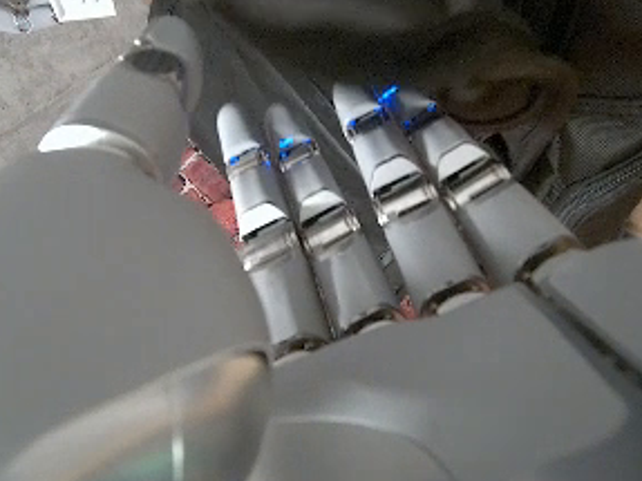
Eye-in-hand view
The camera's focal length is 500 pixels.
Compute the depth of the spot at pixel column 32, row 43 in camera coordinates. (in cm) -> 88.4 cm
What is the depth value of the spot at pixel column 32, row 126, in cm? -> 95.0 cm
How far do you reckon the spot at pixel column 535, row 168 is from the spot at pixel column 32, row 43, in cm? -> 94.8 cm
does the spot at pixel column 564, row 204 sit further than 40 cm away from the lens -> no
